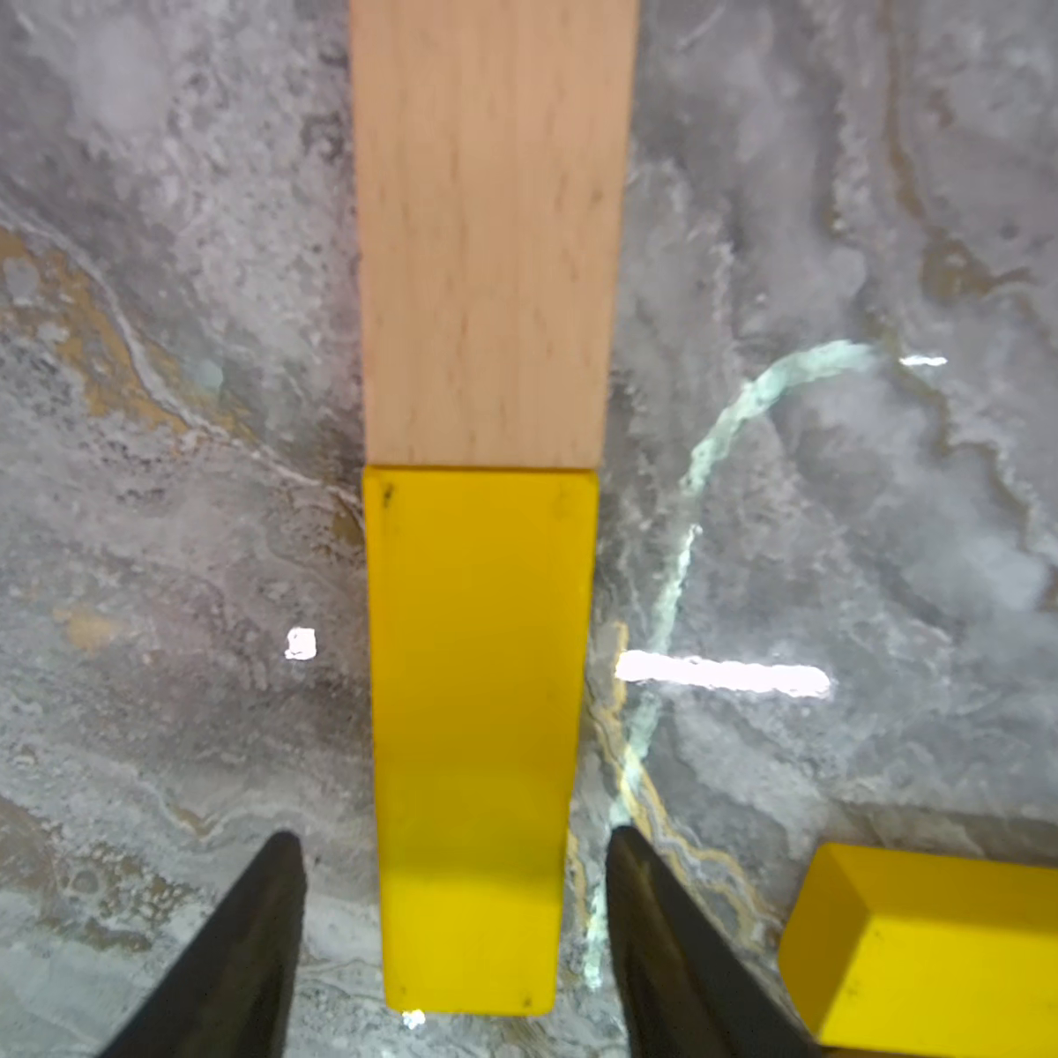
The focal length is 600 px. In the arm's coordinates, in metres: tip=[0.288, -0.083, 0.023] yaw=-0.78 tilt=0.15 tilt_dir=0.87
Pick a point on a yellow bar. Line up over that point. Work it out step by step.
Yellow bar: pixel (477, 733)
Going straight down, the gripper lands at: (456, 855)
Error right in the picture ≈ 0.003 m
Error up in the picture ≈ 0.024 m
Picture right, in the arm's axes = (cos(yaw), sin(yaw)) = (cos(-0.78), sin(-0.78)) = (0.711, -0.703)
Picture up, in the arm's axes = (-sin(yaw), cos(yaw)) = (0.703, 0.711)
Move = error right * picture right + error up * picture up = 0.003 * (0.711, -0.703) + 0.024 * (0.703, 0.711) = (0.019, 0.015) m
Target = tip + move = (0.288, -0.083) + (0.019, 0.015) = (0.307, -0.068) m
Distance to move = sqrt(0.019^2 + 0.015^2) = 0.024 m
Lined up before moving (within 0.02 m)? 0.024 >= 0.02, so no
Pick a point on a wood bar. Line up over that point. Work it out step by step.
Wood bar: pixel (492, 227)
Going straight down, the gripper lands at: (456, 855)
Error right in the picture ≈ 0.004 m
Error up in the picture ≈ 0.086 m
Picture right, in the arm's axes = (cos(yaw), sin(yaw)) = (cos(-0.78), sin(-0.78)) = (0.711, -0.703)
Picture up, in the arm's axes = (-sin(yaw), cos(yaw)) = (0.703, 0.711)
Move = error right * picture right + error up * picture up = 0.004 * (0.711, -0.703) + 0.086 * (0.703, 0.711) = (0.063, 0.058) m
Target = tip + move = (0.288, -0.083) + (0.063, 0.058) = (0.351, -0.025) m
Distance to move = sqrt(0.063^2 + 0.058^2) = 0.086 m
Lined up before moving (within 0.02 m)? 0.086 >= 0.02, so no
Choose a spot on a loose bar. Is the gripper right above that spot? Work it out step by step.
Loose bar: pixel (1045, 952)
Going straight down, the gripper lands at: (456, 855)
Error right in the picture ≈ 0.095 m
Error up in the picture ≈ -0.015 m
Picture right, in the arm's axes = (cos(yaw), sin(yaw)) = (cos(-0.78), sin(-0.78)) = (0.711, -0.703)
Picture up, in the arm's axes = (-sin(yaw), cos(yaw)) = (0.703, 0.711)
Move = error right * picture right + error up * picture up = 0.095 * (0.711, -0.703) + (-0.015) * (0.703, 0.711) = (0.057, -0.077) m
Target = tip + move = (0.288, -0.083) + (0.057, -0.077) = (0.345, -0.160) m
Distance to move = sqrt(0.057^2 + (-0.077)^2) = 0.096 m
Lined up (within 0.02 m)? 0.096 >= 0.02, so no
